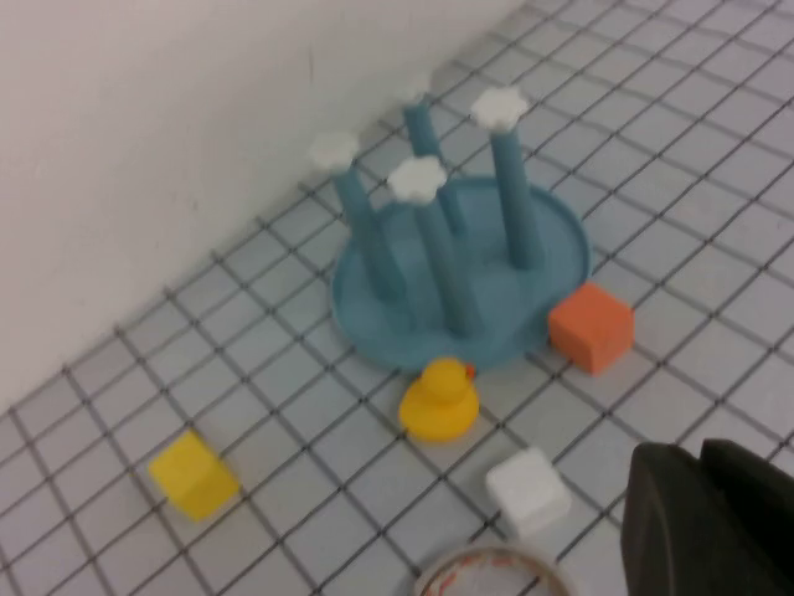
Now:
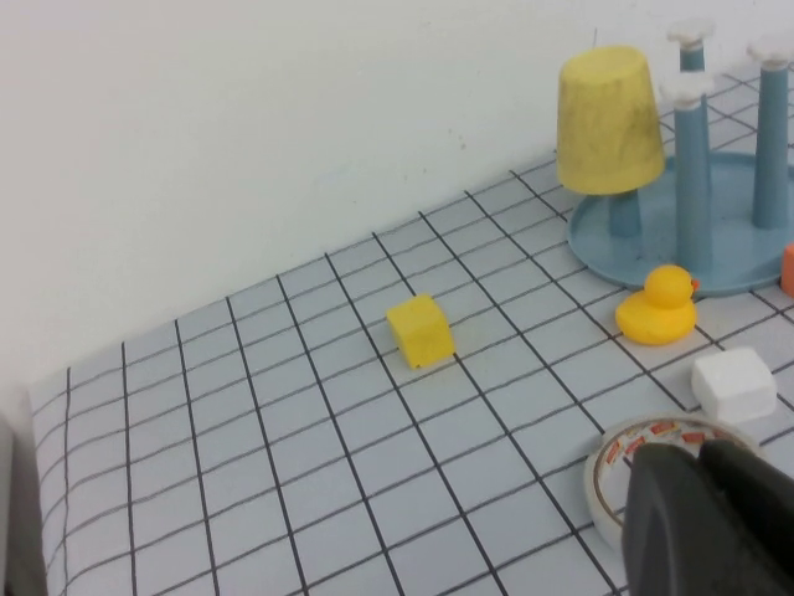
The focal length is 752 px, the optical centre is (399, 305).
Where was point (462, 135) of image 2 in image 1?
[192, 197]
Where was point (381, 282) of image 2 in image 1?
[137, 400]
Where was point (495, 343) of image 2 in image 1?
[282, 466]
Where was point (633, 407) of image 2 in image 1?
[436, 528]
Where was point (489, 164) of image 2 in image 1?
[232, 217]
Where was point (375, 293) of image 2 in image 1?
[133, 417]
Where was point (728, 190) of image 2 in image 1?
[481, 223]
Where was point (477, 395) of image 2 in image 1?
[274, 544]
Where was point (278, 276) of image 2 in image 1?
[13, 409]
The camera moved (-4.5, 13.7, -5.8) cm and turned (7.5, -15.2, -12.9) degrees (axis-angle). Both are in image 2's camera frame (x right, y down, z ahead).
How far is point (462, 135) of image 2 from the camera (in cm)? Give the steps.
Same point in image 1: (192, 197)
Lens distortion: small
Corrected for the turn = (192, 197) rotated by (-7.5, 15.2, 12.9) degrees = (413, 278)
Disparity in y = 278 - 135 = 143 px
Pixels from centre = 278 - 305 = -27 px
Depth = (focal length * move down - pixels from centre * move ahead) / disparity = (752 * 13.7 - (-27) * (-5.8)) / 143 = (10302.4 - 156.6) / 143 = 10145.8 / 143 = 70.9 cm
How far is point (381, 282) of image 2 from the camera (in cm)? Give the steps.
Same point in image 1: (137, 400)
Lens distortion: small
Corrected for the turn = (137, 400) rotated by (-7.5, 15.2, 12.9) degrees = (317, 456)
Disparity in y = 456 - 282 = 174 px
Pixels from centre = 456 - 305 = 151 px
Depth = (focal length * move down - pixels from centre * move ahead) / disparity = (752 * 13.7 - 151 * (-5.8)) / 174 = (10302.4 - (-875.8)) / 174 = 11178.2 / 174 = 64.2 cm
